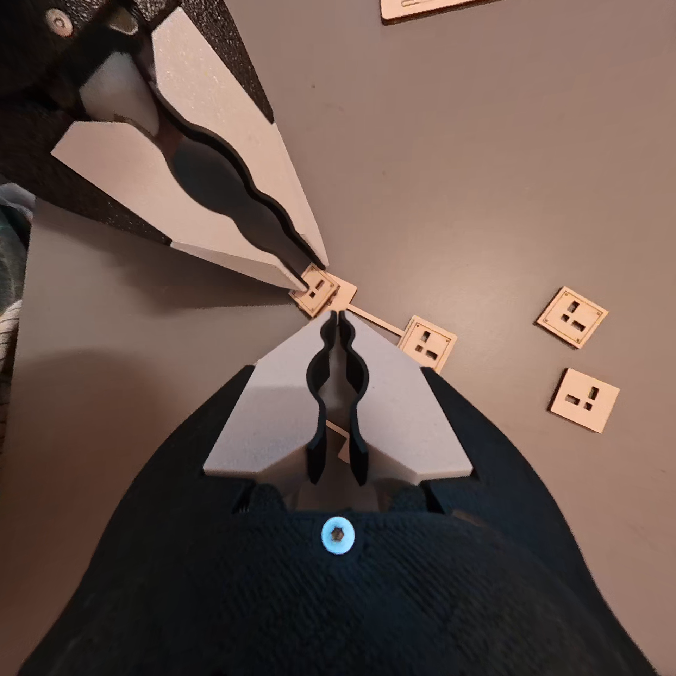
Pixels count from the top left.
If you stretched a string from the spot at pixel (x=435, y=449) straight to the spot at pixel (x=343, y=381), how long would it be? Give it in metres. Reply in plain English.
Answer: The distance of the spot at pixel (x=435, y=449) from the spot at pixel (x=343, y=381) is about 0.09 metres.
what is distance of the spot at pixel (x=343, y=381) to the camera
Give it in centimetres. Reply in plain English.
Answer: The spot at pixel (x=343, y=381) lies at roughly 15 centimetres from the camera.
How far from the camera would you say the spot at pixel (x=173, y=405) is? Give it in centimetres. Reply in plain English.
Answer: The distance between the lens and the spot at pixel (x=173, y=405) is 17 centimetres.
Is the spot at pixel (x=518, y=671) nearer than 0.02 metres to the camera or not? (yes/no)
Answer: no
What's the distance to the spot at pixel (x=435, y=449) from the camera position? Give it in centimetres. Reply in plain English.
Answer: The spot at pixel (x=435, y=449) sits 7 centimetres from the camera.
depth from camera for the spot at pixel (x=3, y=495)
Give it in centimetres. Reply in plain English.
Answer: Looking through the camera, the spot at pixel (x=3, y=495) is about 18 centimetres away.
